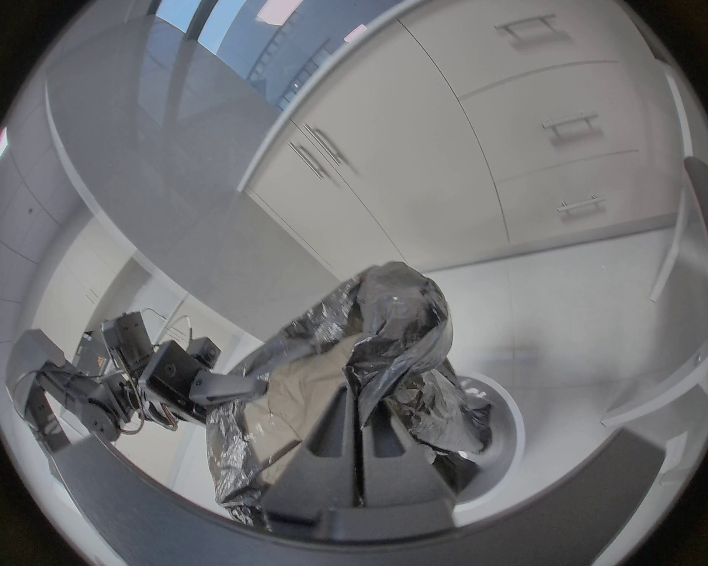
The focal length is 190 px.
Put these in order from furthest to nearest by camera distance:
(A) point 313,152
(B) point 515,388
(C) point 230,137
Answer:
(C) point 230,137 > (A) point 313,152 > (B) point 515,388

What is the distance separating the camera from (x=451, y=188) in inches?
17.55

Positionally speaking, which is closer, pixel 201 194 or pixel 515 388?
pixel 515 388

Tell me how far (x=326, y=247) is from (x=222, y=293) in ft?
1.538

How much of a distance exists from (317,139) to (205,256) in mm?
542

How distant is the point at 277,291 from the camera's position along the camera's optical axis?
770mm

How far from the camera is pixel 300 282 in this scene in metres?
0.856

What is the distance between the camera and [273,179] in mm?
610

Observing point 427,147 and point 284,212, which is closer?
point 427,147

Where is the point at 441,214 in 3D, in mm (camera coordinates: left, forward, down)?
(-258, 521, -208)

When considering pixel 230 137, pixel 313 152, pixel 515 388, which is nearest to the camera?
pixel 515 388

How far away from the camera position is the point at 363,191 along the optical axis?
0.553 meters

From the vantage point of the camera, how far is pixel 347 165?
0.496 meters

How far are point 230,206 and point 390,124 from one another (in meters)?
0.656

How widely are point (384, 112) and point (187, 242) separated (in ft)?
2.388

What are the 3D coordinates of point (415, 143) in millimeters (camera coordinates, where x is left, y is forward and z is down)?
(-147, 386, -341)

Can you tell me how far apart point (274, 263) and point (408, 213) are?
56.8 centimetres

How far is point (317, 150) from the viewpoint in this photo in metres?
0.482

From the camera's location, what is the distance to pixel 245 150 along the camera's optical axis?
698 millimetres

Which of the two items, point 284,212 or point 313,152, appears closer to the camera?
point 313,152

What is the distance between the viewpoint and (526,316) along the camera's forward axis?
436mm

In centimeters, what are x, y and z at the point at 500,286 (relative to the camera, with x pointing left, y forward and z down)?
(-49.6, 55.1, 0.7)

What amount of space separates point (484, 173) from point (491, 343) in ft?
1.517
